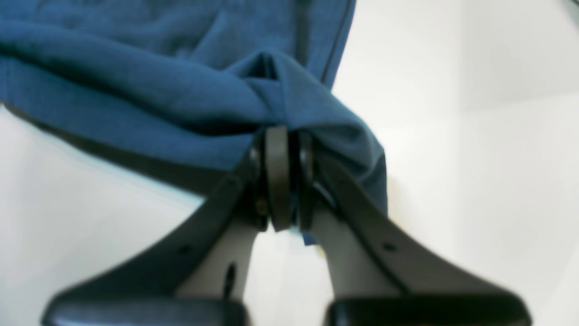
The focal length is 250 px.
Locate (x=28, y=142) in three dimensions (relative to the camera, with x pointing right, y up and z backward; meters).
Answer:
(-0.194, 0.015, -0.180)

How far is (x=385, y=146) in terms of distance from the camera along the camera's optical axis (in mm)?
185

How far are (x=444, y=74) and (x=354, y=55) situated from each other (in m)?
0.074

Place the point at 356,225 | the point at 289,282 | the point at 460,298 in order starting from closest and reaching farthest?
the point at 460,298 < the point at 356,225 < the point at 289,282

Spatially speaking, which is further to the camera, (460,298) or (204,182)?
(204,182)

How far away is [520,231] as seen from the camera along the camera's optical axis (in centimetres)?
17.2

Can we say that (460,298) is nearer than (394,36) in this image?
Yes

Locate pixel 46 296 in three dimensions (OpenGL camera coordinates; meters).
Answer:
(-0.157, -0.086, -0.156)

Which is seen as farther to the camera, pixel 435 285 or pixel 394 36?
pixel 394 36

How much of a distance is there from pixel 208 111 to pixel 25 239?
0.514 ft

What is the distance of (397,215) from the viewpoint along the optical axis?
17.3 cm

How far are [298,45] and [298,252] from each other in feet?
0.513

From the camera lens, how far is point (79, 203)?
171 mm

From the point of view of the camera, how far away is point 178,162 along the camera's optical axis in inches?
6.27

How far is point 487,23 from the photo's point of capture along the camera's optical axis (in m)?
0.212

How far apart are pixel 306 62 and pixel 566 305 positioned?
0.812 feet

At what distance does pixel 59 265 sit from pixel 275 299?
0.144 meters

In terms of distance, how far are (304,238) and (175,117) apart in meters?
0.113

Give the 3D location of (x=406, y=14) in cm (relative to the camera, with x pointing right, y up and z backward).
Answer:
(10.1, 12.9, -21.3)

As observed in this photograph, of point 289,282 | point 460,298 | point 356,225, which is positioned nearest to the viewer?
point 460,298

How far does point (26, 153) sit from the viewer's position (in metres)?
0.178

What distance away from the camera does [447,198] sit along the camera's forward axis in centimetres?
17.6

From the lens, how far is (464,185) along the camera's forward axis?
0.587 ft
